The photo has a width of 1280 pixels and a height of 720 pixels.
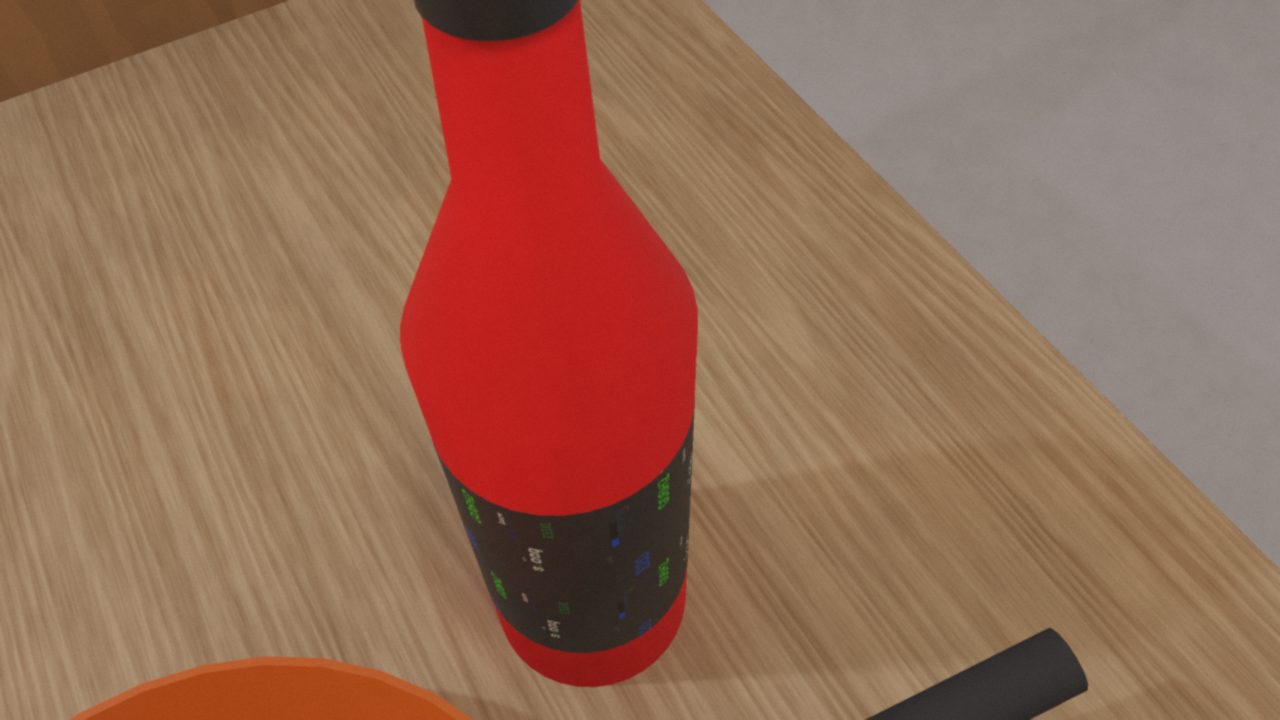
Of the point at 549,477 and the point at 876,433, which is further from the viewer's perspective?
the point at 876,433

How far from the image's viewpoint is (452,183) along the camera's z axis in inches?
8.51

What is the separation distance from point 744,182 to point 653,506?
29.1cm

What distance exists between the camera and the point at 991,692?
1.056 feet

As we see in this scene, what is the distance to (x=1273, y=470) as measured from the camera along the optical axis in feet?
4.107

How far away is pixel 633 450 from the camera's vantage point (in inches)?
10.08

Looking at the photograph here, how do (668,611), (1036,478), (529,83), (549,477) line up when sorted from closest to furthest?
(529,83) < (549,477) < (668,611) < (1036,478)

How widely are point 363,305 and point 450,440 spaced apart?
0.868 feet

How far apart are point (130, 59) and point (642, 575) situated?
0.482 metres

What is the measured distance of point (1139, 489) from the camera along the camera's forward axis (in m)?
0.438

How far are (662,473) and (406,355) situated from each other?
0.248 feet

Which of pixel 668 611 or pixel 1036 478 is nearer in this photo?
pixel 668 611

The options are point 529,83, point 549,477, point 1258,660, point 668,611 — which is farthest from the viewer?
point 1258,660

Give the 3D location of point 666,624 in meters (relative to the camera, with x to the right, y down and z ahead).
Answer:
(0.010, 0.097, 0.380)

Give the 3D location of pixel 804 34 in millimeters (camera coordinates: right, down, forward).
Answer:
(275, -545, 1727)

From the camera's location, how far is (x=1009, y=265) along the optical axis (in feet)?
4.722

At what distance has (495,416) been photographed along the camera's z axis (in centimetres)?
23.9

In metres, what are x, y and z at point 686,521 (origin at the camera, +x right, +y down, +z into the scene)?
(0.015, 0.053, 0.336)

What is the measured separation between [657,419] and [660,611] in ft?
0.429

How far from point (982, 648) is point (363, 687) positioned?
23.3 cm

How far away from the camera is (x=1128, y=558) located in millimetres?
421

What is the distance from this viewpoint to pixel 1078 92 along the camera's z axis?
163.4cm

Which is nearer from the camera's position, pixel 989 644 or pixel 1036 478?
pixel 989 644
